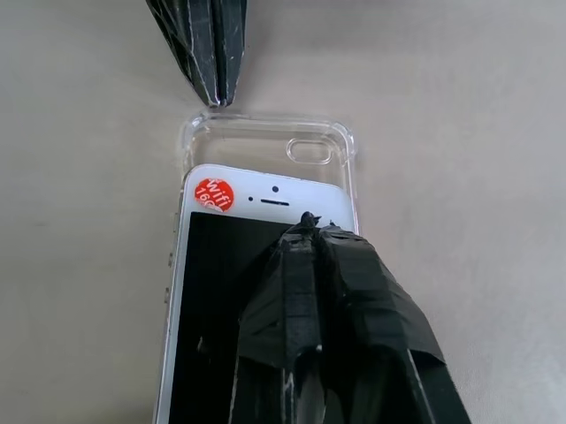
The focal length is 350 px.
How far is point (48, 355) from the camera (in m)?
0.090
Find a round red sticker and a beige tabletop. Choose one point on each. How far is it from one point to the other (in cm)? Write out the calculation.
Round red sticker: pixel (214, 193), depth ≈ 9.8 cm
Beige tabletop: pixel (460, 132), depth ≈ 12.9 cm
Gap across the image ≈ 8.9 cm
Depth gap = 12.9 − 9.8 = 3.1 cm
Total distance = √(gap across the image² + depth gap²) = √(8.9² + 3.1²) = 9.4 cm
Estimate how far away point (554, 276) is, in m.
0.122
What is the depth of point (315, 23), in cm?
13.1
